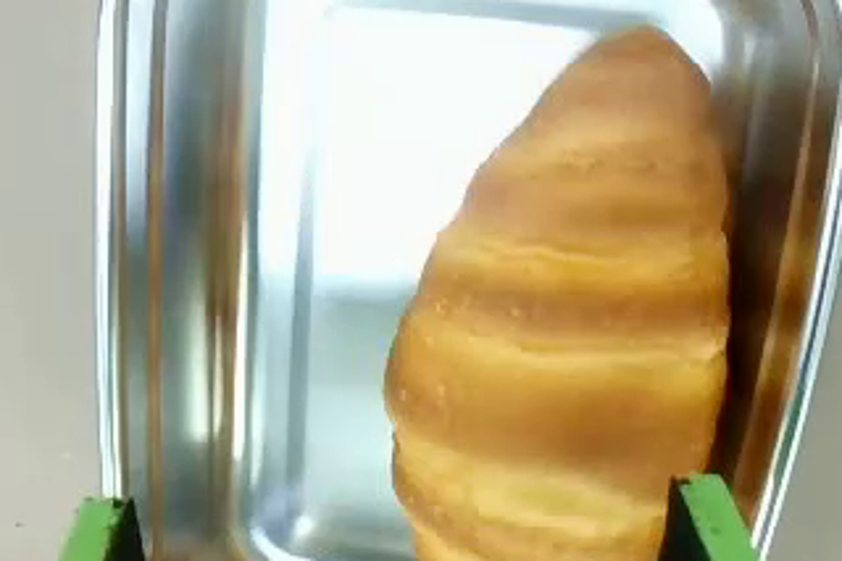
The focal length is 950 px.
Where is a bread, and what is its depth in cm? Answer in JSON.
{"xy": [569, 351], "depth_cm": 17.0}
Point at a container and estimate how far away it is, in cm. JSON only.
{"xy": [130, 256], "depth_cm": 17.2}
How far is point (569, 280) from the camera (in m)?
0.172
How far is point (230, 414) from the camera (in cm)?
22.8
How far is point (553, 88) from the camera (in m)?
0.179
